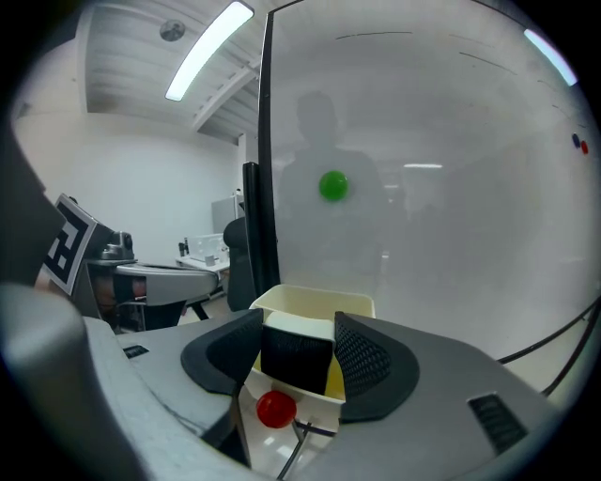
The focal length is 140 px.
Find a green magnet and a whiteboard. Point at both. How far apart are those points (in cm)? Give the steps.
Green magnet: pixel (332, 184), depth ≈ 14.0 cm
Whiteboard: pixel (423, 188), depth ≈ 11.1 cm
Offset in the image plane ≈ 8.9 cm
Depth offset = 14.0 - 11.1 = 2.9 cm
Distance = √(offset in the image plane² + depth offset²) = √(8.9² + 2.9²) = 9.4 cm
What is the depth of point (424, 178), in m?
0.109
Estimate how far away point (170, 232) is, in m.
1.666
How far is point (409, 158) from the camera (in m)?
0.111
